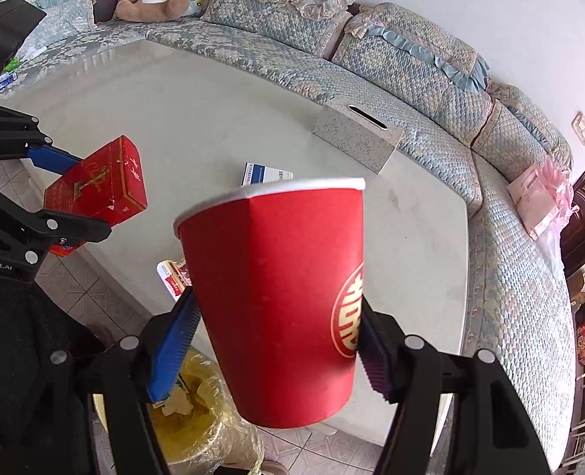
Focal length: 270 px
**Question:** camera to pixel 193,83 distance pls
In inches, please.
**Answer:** Depth: 23.7 in.

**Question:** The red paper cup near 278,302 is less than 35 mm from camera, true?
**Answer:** No

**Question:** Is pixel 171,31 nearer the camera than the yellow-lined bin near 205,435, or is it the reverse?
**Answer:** the yellow-lined bin near 205,435

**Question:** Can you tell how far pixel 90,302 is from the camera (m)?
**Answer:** That's 0.630 m.

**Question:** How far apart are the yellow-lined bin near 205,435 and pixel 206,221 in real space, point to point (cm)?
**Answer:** My estimate is 44.4 cm.

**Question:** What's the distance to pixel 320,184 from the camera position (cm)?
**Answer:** 7.6 cm from the camera.

